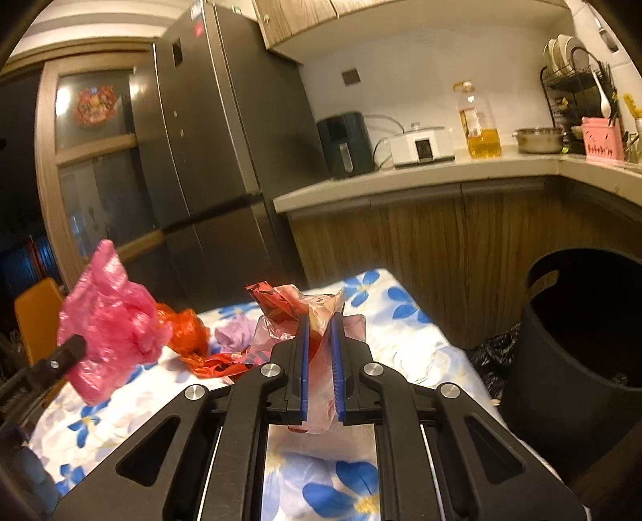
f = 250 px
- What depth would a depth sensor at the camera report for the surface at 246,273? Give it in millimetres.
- Close to 939 mm.
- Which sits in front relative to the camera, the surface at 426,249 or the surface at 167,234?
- The surface at 426,249 is in front.
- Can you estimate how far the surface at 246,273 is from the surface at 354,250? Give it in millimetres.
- Just about 423 mm.
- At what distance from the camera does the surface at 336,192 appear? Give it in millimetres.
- 784 mm or so.
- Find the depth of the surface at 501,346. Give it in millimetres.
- Looks like 636 mm.
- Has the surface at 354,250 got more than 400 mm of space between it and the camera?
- yes
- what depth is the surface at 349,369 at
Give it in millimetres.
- That's 78 mm.
